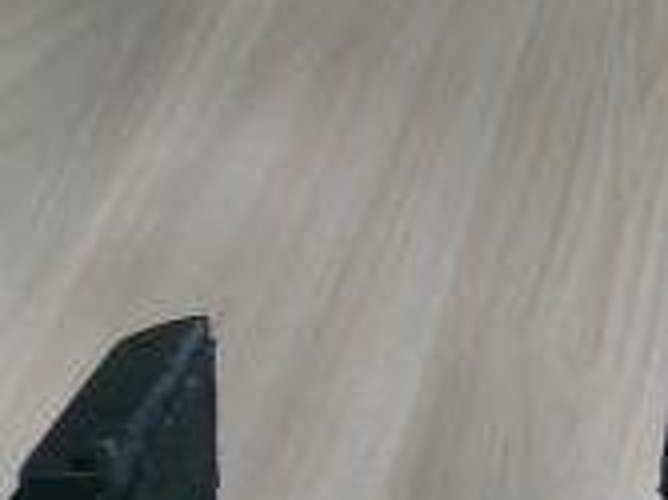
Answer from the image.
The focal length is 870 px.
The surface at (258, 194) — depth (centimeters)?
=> 24.2 cm
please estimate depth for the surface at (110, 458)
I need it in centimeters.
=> 7.2 cm
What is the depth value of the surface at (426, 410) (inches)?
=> 7.8 in
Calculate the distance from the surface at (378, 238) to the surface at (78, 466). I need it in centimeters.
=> 16.4 cm
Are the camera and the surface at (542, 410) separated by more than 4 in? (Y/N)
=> Y
